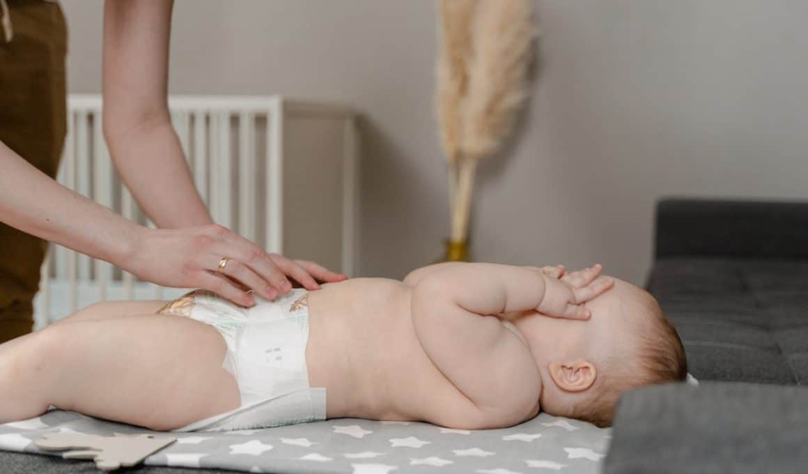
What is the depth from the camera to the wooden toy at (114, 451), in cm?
108.0
